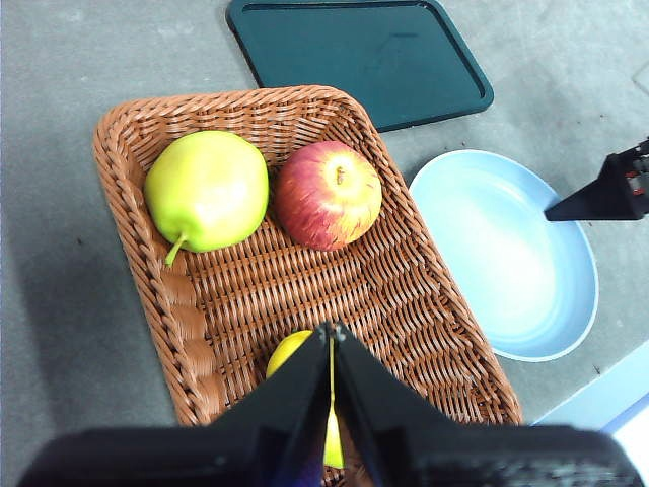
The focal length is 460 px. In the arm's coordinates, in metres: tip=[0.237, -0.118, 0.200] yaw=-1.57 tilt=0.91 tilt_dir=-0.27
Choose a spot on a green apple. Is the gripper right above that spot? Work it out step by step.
Green apple: pixel (206, 185)
Going straight down, the gripper lands at: (231, 425)
Offset right in the image ≈ -0.040 m
Offset up in the image ≈ 0.118 m
Image right, in the arm's axes = (cos(yaw), sin(yaw)) = (cos(-1.57), sin(-1.57)) = (0.001, -1.000)
Image up, in the arm's axes = (-sin(yaw), cos(yaw)) = (1.000, 0.001)
Move = offset right × image right + offset up × image up = -0.040 × (0.001, -1.000) + 0.118 × (1.000, 0.001) = (0.118, 0.040) m
Goal = tip + move = (0.237, -0.118) + (0.118, 0.040) = (0.355, -0.078) m
Length of the move = √(0.118² + 0.040²) = 0.125 m
Lined up (within 0.02 m)? 0.125 ≥ 0.02, so no
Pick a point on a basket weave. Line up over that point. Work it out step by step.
Basket weave: pixel (219, 309)
Going straight down, the gripper lands at: (231, 425)
Offset right in the image ≈ -0.018 m
Offset up in the image ≈ 0.069 m
Image right, in the arm's axes = (cos(yaw), sin(yaw)) = (cos(-1.57), sin(-1.57)) = (0.001, -1.000)
Image up, in the arm's axes = (-sin(yaw), cos(yaw)) = (1.000, 0.001)
Move = offset right × image right + offset up × image up = -0.018 × (0.001, -1.000) + 0.069 × (1.000, 0.001) = (0.069, 0.018) m
Goal = tip + move = (0.237, -0.118) + (0.069, 0.018) = (0.306, -0.100) m
Length of the move = √(0.069² + 0.018²) = 0.071 m
Lined up already (within 0.02 m)? 0.071 ≥ 0.02, so no
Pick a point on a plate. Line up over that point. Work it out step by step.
Plate: pixel (523, 269)
Going straight down, the gripper lands at: (231, 425)
Offset right in the image ≈ 0.259 m
Offset up in the image ≈ 0.150 m
Image right, in the arm's axes = (cos(yaw), sin(yaw)) = (cos(-1.57), sin(-1.57)) = (0.001, -1.000)
Image up, in the arm's axes = (-sin(yaw), cos(yaw)) = (1.000, 0.001)
Move = offset right × image right + offset up × image up = 0.259 × (0.001, -1.000) + 0.150 × (1.000, 0.001) = (0.150, -0.259) m
Goal = tip + move = (0.237, -0.118) + (0.150, -0.259) = (0.387, -0.377) m
Length of the move = √(0.150² + (-0.259)²) = 0.299 m
Lined up already (within 0.02 m)? 0.299 ≥ 0.02, so no
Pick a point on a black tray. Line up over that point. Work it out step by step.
Black tray: pixel (400, 56)
Going straight down, the gripper lands at: (231, 425)
Offset right in the image ≈ 0.137 m
Offset up in the image ≈ 0.375 m
Image right, in the arm's axes = (cos(yaw), sin(yaw)) = (cos(-1.57), sin(-1.57)) = (0.001, -1.000)
Image up, in the arm's axes = (-sin(yaw), cos(yaw)) = (1.000, 0.001)
Move = offset right × image right + offset up × image up = 0.137 × (0.001, -1.000) + 0.375 × (1.000, 0.001) = (0.375, -0.137) m
Goal = tip + move = (0.237, -0.118) + (0.375, -0.137) = (0.612, -0.255) m
Length of the move = √(0.375² + (-0.137)²) = 0.399 m
Lined up already (within 0.02 m)? 0.399 ≥ 0.02, so no
